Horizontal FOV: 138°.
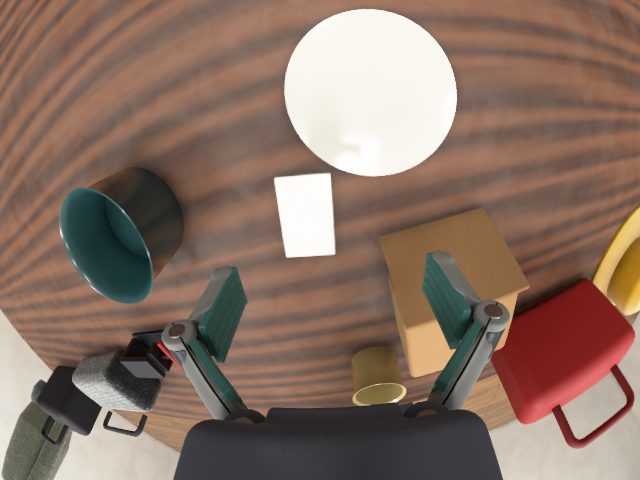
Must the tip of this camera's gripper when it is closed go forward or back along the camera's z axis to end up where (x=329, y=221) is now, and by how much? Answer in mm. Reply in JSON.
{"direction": "forward", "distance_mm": 161}

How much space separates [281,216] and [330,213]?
55 mm

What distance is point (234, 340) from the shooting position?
0.408 meters

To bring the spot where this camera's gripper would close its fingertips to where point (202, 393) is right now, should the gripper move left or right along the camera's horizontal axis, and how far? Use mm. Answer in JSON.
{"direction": "left", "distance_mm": 47}

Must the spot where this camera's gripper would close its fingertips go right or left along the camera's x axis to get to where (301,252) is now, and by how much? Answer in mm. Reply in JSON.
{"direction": "left", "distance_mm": 29}

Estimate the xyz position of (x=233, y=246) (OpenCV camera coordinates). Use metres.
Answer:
(-0.108, 0.008, 0.319)

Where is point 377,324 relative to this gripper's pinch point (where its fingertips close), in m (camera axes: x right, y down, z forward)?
(0.081, 0.109, 0.250)

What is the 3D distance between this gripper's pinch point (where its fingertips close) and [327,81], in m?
0.192

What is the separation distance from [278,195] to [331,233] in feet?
0.243

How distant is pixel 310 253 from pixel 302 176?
94 millimetres

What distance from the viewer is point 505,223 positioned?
29.9cm

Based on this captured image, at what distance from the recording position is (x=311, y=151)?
10.35 inches

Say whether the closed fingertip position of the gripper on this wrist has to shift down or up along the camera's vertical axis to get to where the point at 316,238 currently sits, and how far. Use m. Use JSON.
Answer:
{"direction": "up", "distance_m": 0.022}

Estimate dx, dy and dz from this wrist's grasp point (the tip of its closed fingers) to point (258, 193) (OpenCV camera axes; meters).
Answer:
(-0.074, -0.071, 0.151)

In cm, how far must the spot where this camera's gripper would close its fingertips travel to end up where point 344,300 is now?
23.5

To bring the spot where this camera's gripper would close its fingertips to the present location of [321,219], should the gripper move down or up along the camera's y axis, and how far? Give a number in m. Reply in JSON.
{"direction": "up", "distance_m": 0.043}

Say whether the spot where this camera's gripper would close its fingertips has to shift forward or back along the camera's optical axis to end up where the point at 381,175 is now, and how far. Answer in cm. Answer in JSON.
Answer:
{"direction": "forward", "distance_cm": 13.4}

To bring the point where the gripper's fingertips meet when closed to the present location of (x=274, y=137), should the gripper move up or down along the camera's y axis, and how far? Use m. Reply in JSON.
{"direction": "up", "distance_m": 0.125}

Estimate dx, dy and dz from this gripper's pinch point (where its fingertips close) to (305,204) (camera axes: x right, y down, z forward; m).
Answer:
(-0.022, -0.058, 0.152)

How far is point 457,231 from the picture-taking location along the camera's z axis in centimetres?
27.6
